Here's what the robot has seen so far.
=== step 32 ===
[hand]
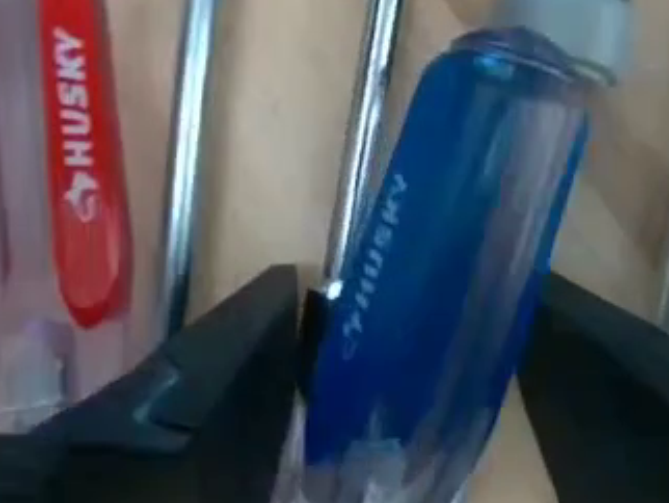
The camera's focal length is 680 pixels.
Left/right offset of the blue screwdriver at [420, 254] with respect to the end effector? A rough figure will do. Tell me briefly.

Best guess: 4 millimetres left.

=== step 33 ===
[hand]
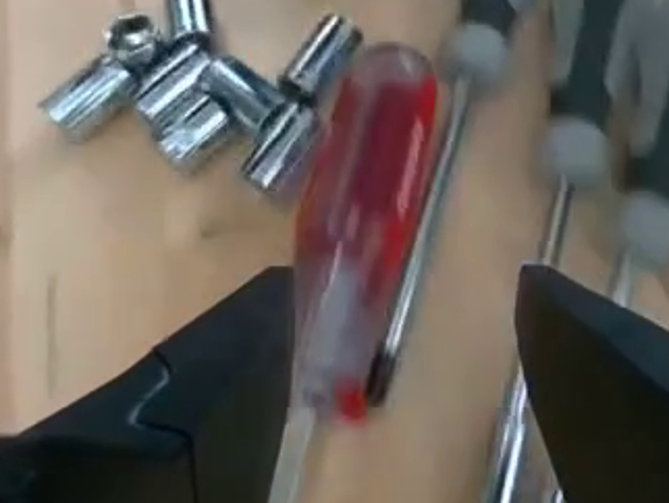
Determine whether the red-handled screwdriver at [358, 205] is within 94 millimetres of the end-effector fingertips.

Yes

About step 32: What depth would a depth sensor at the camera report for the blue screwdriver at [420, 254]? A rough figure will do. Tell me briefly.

76 millimetres from the camera.

